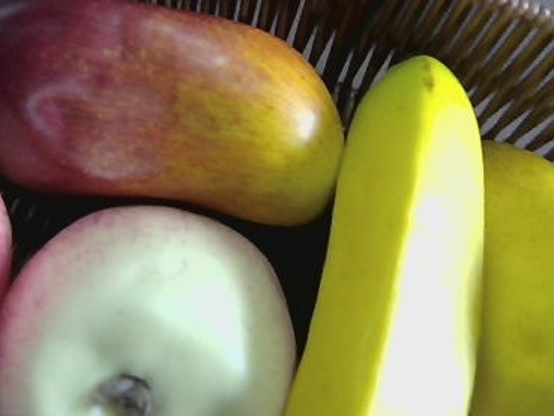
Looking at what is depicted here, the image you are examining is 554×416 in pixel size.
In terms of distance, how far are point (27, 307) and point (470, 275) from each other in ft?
0.332

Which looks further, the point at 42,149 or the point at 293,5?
the point at 293,5

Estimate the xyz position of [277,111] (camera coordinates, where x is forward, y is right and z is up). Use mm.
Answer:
(175, 0, 24)

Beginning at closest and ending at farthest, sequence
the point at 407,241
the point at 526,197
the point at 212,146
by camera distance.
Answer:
the point at 407,241 < the point at 212,146 < the point at 526,197

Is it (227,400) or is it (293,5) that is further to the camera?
(293,5)

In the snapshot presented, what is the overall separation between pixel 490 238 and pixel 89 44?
0.381ft

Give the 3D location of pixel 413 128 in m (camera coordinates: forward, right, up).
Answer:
(0.165, 0.032, 0.019)

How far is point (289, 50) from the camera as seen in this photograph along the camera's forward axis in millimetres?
187

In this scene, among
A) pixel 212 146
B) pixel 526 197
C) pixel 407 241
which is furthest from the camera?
pixel 526 197

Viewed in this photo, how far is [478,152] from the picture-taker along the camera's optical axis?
173 mm

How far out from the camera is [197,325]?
15.5 cm

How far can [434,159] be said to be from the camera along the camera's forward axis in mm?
161

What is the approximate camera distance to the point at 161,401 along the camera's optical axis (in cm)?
15.3

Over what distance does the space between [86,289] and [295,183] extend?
0.195ft

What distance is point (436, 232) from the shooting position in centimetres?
15.6

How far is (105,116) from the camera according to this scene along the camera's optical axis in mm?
169

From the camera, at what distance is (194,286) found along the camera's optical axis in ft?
0.518

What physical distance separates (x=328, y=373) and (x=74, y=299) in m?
0.058

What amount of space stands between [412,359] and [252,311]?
3.8 centimetres

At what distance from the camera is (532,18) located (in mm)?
196

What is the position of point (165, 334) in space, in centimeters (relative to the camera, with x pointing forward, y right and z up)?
(15.2, -2.4, -2.7)

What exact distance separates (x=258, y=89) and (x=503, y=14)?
7.7 centimetres

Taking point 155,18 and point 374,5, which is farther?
point 374,5
